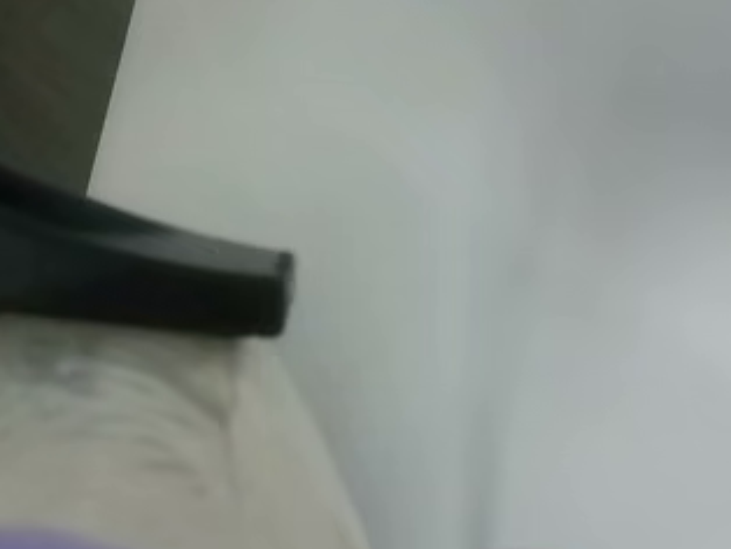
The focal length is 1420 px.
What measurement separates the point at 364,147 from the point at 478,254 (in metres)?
0.088

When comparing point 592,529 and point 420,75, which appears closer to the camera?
point 592,529

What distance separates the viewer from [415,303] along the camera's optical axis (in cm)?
49.7

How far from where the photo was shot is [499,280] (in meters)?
0.458

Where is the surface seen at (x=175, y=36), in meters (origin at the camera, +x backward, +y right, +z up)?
(-0.708, -0.094, 0.118)

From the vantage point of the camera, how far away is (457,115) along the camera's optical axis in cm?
49.1

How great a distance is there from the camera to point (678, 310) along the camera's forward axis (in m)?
0.394

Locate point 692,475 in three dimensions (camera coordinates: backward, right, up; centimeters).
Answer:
(-38.1, 8.5, -5.3)

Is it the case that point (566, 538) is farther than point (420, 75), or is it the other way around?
point (420, 75)

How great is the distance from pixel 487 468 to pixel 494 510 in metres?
0.013

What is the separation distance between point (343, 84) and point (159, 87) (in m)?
0.188

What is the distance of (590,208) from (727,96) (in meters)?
0.055

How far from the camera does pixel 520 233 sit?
0.453 m

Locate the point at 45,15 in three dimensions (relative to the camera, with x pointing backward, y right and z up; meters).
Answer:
(-2.307, -0.518, 0.421)

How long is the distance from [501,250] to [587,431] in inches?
2.85

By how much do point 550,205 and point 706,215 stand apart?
6.2cm

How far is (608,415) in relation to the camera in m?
0.409

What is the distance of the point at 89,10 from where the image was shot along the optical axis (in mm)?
2145

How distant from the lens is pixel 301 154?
0.580m

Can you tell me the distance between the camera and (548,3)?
1.509ft

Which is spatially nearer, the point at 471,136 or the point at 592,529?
the point at 592,529
